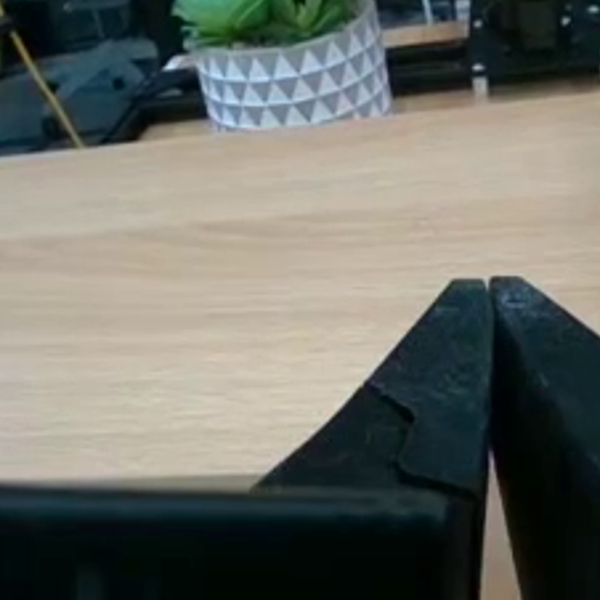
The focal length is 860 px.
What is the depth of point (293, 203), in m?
0.33
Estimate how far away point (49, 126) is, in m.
2.80
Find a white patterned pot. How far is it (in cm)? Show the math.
Location: (306, 83)
Edges: (199, 80), (383, 52)
Span in the image = sqrt((383 - 199)^2 + (80 - 52)^2) = 186 px
Actual span ≈ 12.6 cm
Distance from the camera = focal length * actual span / span in the image = 860 * 12.6 / 186 = 58.3 cm
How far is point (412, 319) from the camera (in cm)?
25.6
